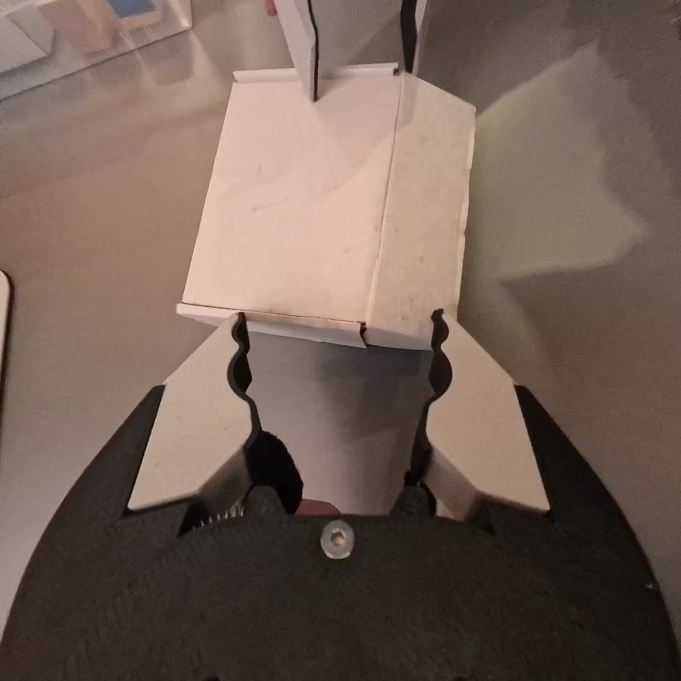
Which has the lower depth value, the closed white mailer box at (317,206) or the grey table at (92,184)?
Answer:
The closed white mailer box
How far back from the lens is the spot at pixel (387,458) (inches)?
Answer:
6.9 inches
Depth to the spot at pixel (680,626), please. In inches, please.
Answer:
5.5 inches
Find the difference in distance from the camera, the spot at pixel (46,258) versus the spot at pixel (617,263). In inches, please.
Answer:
3.1 inches
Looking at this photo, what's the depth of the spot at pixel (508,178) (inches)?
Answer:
7.6 inches
